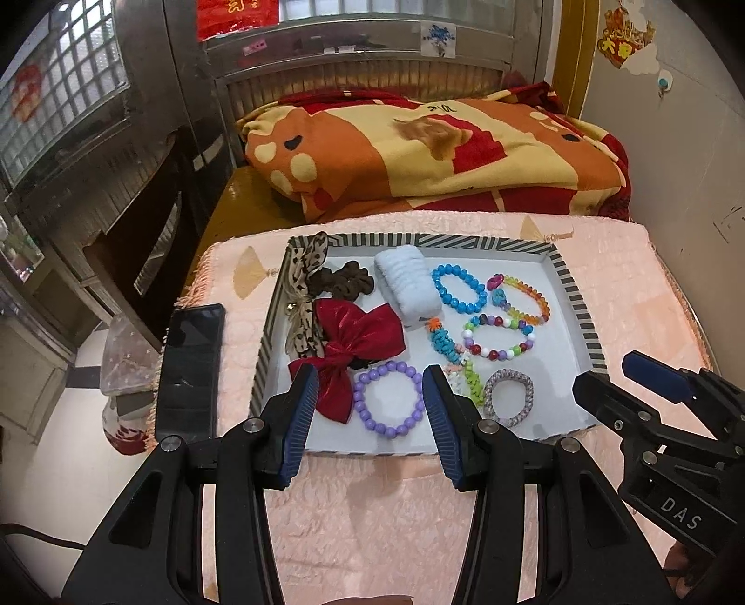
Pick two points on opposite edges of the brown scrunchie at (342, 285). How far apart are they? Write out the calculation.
True size ~ 6.9 cm
Edges: (307, 291), (372, 276)
Size in the image = sqrt((372 - 307)**2 + (291 - 276)**2) = 67 px
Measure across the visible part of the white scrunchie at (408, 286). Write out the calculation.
True size ~ 5.5 cm
Edges: (381, 296), (431, 277)
Size in the image = sqrt((431 - 381)**2 + (296 - 277)**2) = 53 px
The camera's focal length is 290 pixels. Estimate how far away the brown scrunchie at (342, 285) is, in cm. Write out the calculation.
Depth = focal length * true size / size in the image = 290 * 6.9 / 67 = 29.9 cm
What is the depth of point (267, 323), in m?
0.249
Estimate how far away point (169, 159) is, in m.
0.371
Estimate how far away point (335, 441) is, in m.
0.220
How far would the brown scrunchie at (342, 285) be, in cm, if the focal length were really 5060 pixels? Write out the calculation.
Depth = focal length * true size / size in the image = 5060 * 6.9 / 67 = 521.1 cm
